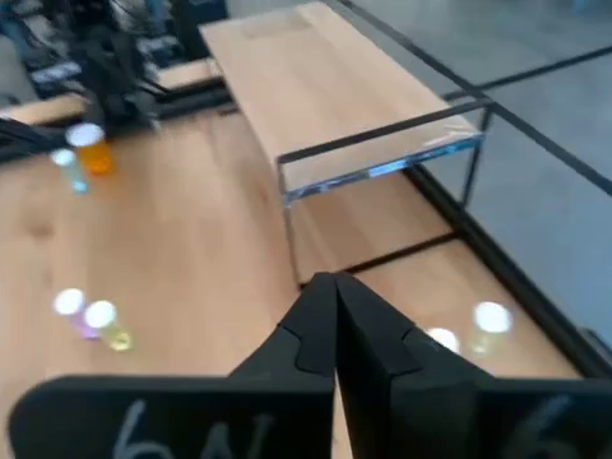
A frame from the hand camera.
claw alignment to the yellowish bottle located at [102, 314] ... Left by 190 mm / down by 159 mm.
gripper advance to level with the white cap located at [492, 316] ... 204 mm.
the white cap located at [492, 316] side relative to gripper (left/right) ... Right.
TCP to the yellowish bottle located at [102, 314] along tool axis ... 239 mm.
